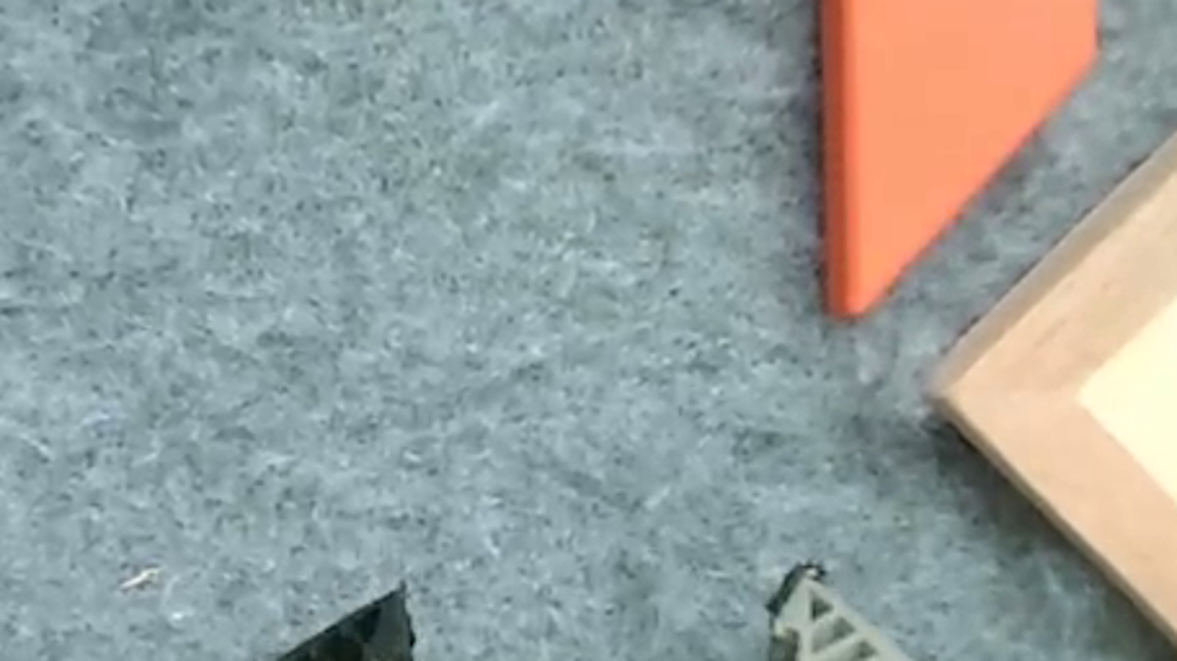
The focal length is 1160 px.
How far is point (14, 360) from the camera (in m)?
0.136
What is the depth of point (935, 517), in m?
0.135
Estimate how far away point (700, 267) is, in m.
0.131
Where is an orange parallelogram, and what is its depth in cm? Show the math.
Pixel: (951, 19)
Edges: (822, 77), (1082, 77)
Apparent span = 1082 - 822 = 260 px
True span ~ 2.5 cm
Distance = focal length * true span / apparent span = 1160 * 2.5 / 260 = 11.2 cm
